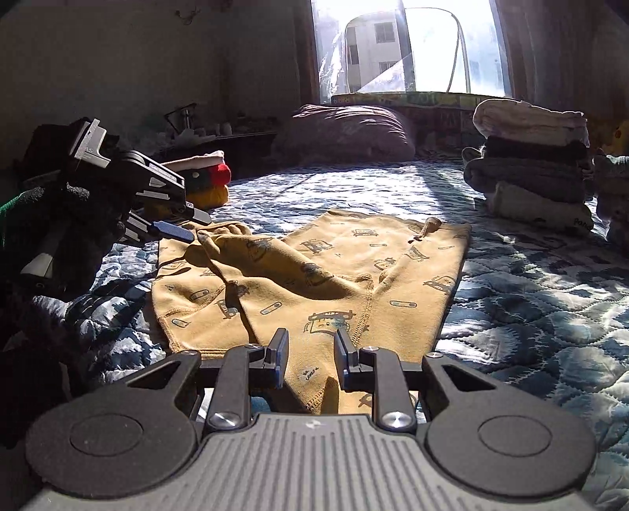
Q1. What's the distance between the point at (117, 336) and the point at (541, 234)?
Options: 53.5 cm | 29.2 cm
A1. 53.5 cm

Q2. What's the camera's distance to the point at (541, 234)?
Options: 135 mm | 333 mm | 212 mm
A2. 333 mm

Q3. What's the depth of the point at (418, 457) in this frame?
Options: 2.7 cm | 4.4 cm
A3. 4.4 cm

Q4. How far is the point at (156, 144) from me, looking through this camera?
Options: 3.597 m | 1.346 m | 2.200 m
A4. 1.346 m

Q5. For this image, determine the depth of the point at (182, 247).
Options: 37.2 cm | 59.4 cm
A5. 37.2 cm

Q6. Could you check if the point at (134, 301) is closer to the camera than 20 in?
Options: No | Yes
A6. Yes

